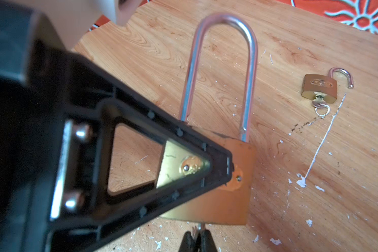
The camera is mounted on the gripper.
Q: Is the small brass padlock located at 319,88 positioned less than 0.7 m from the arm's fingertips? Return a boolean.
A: True
